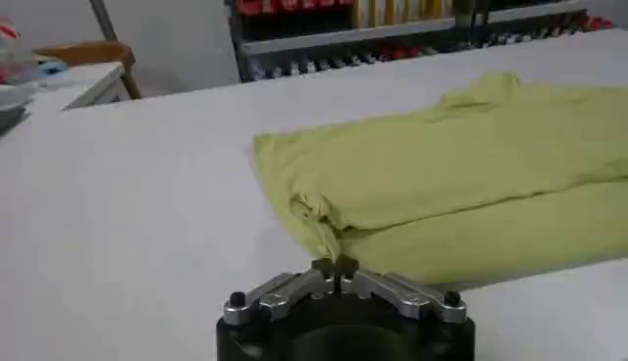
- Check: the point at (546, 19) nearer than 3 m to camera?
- yep
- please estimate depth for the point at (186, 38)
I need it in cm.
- around 168.1 cm
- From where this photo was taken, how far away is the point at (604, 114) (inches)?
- around 15.6 in
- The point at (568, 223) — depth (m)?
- around 0.258 m
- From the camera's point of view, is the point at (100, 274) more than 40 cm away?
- nope
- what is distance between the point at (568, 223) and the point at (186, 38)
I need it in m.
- around 1.848 m
